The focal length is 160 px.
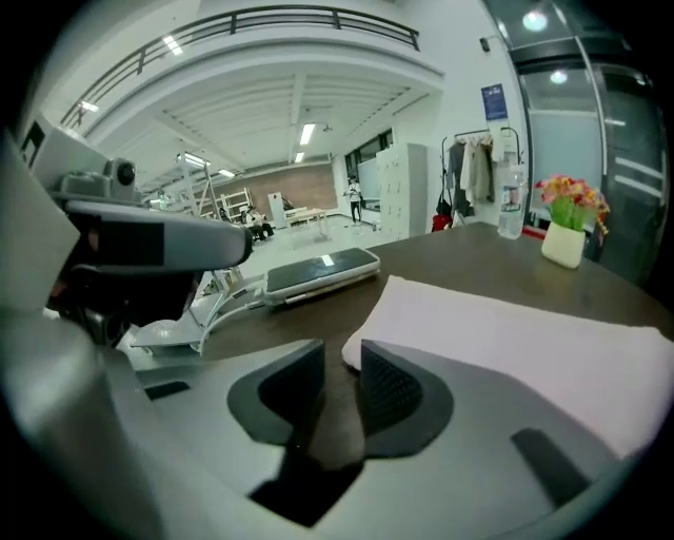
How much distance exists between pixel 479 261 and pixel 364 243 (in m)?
3.260

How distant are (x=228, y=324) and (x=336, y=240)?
3.699 metres

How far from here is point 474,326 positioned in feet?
0.428

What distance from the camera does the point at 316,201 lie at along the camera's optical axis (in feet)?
20.222

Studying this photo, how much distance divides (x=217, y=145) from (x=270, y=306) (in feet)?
15.226

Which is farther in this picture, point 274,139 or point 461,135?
point 274,139

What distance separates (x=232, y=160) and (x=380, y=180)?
14.851ft

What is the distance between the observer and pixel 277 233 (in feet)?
17.710

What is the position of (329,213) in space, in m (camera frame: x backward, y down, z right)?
(-6.561, -2.151, -0.419)

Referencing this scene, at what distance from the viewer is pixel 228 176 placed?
16.017 ft

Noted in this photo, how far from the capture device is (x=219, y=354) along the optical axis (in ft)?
0.454

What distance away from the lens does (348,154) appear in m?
5.233

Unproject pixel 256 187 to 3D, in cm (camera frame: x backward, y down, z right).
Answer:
(-532.6, -293.7, -314.9)

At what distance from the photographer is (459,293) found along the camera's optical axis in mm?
178

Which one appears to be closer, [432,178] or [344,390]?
[344,390]

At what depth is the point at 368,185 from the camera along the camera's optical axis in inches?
195.87

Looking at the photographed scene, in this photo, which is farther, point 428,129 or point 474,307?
point 428,129

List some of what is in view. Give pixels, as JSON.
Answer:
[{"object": "cuff", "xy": [364, 339]}]
